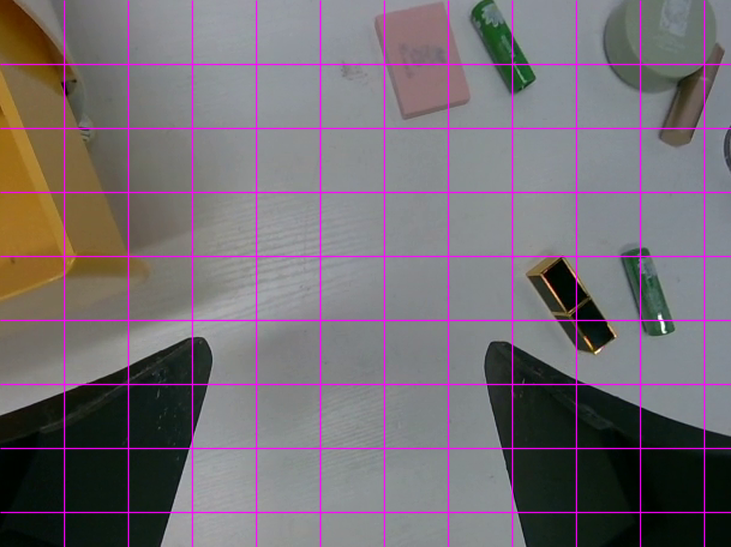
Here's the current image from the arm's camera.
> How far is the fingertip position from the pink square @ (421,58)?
0.269 m.
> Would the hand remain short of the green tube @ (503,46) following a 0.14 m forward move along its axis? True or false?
True.
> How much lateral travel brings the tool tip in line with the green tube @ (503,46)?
Right 0.104 m.
